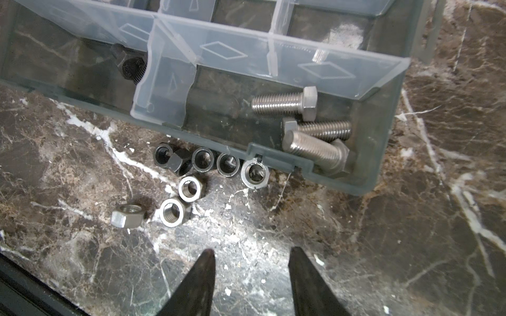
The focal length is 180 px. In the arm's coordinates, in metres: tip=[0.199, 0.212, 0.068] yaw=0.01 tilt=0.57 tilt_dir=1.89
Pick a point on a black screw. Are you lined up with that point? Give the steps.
Black screw: pixel (131, 68)
Spot straight below the gripper: (264, 223)
Error right in the image: about -0.118 m
Error up in the image: about 0.129 m
Image right, in the arm's axes = (cos(yaw), sin(yaw)) = (cos(0.01), sin(0.01)) = (1.000, 0.010)
Image up, in the arm's axes = (-sin(yaw), cos(yaw)) = (-0.010, 1.000)
Move = error right * image right + error up * image up = -0.118 * (1.000, 0.010) + 0.129 * (-0.010, 1.000) = (-0.119, 0.128) m
Target = tip + move = (0.199, 0.212) + (-0.119, 0.128) = (0.080, 0.340) m
Length of the move = sqrt((-0.119)^2 + 0.128^2) = 0.175 m
Lined up (within 0.02 m)? 0.175 >= 0.02, so no
